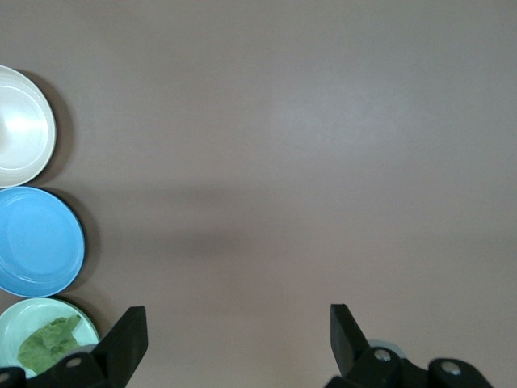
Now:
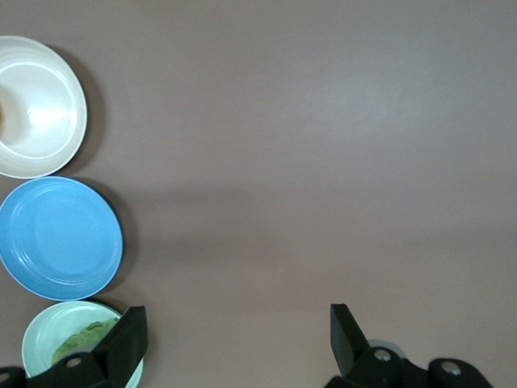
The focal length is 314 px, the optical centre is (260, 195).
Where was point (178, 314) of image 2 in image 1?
hidden
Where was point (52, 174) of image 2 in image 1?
[23, 184]
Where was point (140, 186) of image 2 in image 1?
[103, 196]
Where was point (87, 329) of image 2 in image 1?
[51, 324]
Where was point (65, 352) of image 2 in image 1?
[30, 344]
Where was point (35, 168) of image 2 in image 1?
[9, 178]
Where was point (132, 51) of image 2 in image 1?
[97, 77]
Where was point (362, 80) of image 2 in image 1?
[300, 108]
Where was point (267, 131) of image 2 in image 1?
[215, 151]
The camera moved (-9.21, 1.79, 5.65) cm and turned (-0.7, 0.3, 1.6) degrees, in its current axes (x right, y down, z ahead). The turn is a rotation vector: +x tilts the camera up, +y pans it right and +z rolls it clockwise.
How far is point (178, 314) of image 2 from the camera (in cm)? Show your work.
In image 1: hidden, so can't triangulate
Depth: about 52.4 cm
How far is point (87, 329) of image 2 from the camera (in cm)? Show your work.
In image 1: (51, 324)
Lens distortion: small
Without the rotation = (51, 324) rotated by (0.7, -0.3, -1.6) degrees = (53, 326)
Parallax in x = 53 - 87 = -34 px
Pixels from centre = 53 - 260 = -207 px
Depth = (focal length * move right - pixels from centre * move ahead) / parallax = (314 * (-9.21) - (-207) * 5.65) / (-34) = (-2891.94 - (-1169.55)) / (-34) = -1722.39 / (-34) = 50.7 cm
